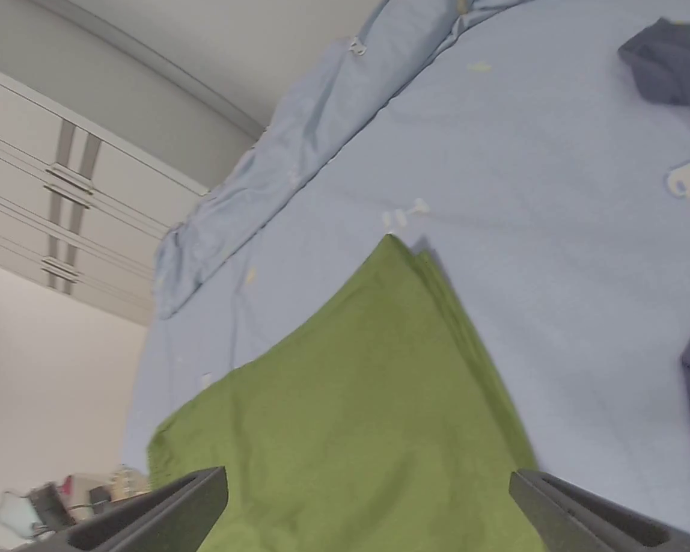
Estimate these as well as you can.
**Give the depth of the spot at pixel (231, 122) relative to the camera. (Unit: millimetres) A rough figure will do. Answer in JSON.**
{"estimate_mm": 1476}

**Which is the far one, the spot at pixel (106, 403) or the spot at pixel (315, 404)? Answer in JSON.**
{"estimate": "spot at pixel (106, 403)"}

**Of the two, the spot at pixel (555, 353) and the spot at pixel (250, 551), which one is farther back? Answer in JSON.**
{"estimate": "spot at pixel (250, 551)"}

